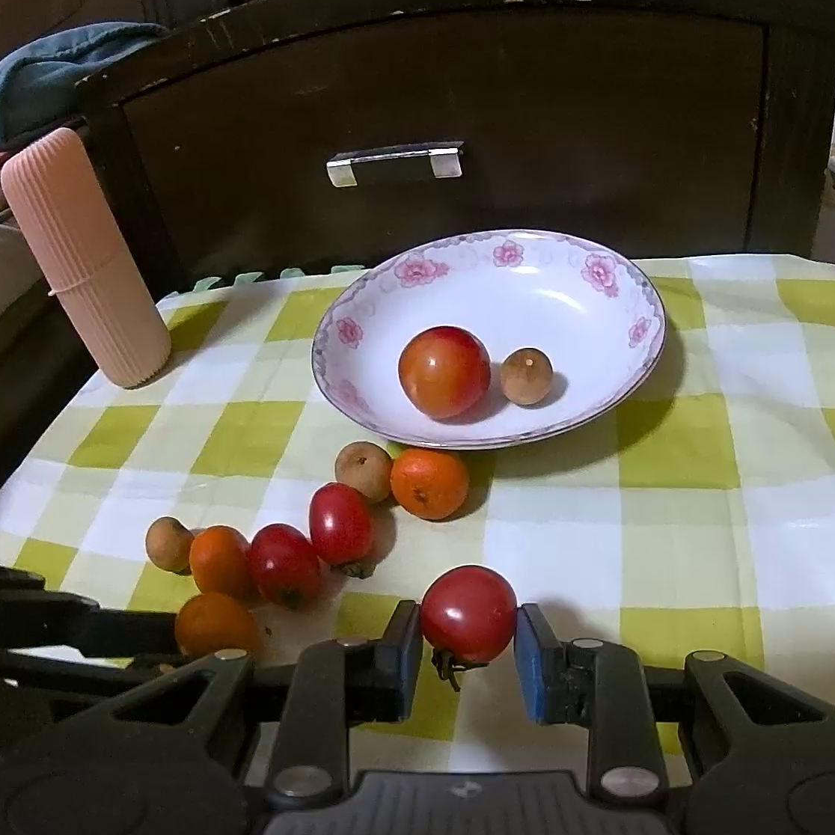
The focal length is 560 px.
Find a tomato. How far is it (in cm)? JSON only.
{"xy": [468, 613], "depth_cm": 13.9}
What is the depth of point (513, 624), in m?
0.143
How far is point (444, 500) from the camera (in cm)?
23.5
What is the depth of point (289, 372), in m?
0.330
